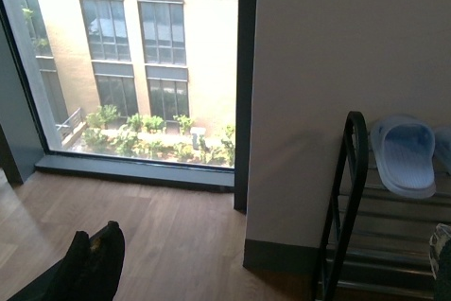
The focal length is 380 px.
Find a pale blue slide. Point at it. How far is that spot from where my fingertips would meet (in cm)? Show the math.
Where the fingertips would meet: pixel (272, 235), depth: about 10.2 cm
Pale blue slide: pixel (403, 141), depth: about 61.6 cm
Ahead = object depth - fingertip depth = 61.6 - 10.2 = 51.4 cm
Right of the fingertips: about 25.9 cm
Down from the fingertips: about -4.5 cm
Total distance = sqrt(ahead^2 + right^2 + down^2) = sqrt(51.4^2 + 25.9^2 + (-4.5)^2) = 57.7 cm
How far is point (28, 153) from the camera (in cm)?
133.6
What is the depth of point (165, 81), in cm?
114.5
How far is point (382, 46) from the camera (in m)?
0.590
